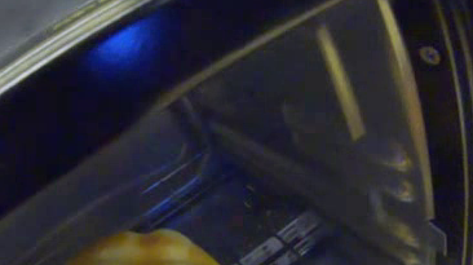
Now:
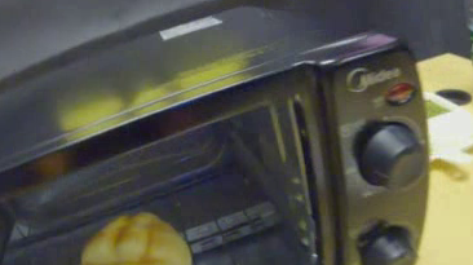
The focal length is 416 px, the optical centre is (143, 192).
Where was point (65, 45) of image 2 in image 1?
out of view
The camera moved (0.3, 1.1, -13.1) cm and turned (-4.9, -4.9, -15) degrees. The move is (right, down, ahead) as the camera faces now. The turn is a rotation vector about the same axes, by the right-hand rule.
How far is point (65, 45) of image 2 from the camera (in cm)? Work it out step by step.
In image 1: out of view, so can't triangulate
Depth by eye ≈ 61.1 cm
